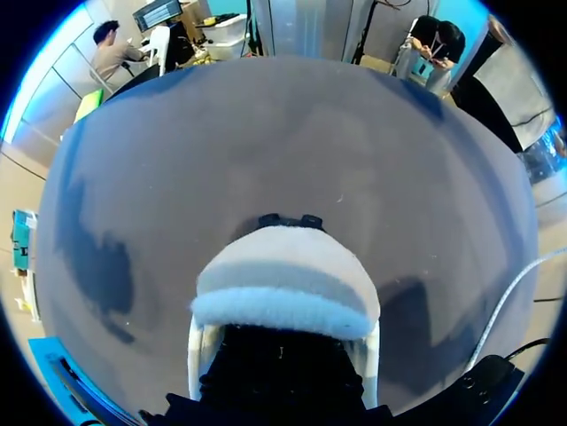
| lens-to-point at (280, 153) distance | 169 mm |
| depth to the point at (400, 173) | 160 mm |
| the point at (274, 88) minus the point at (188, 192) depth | 28 mm |
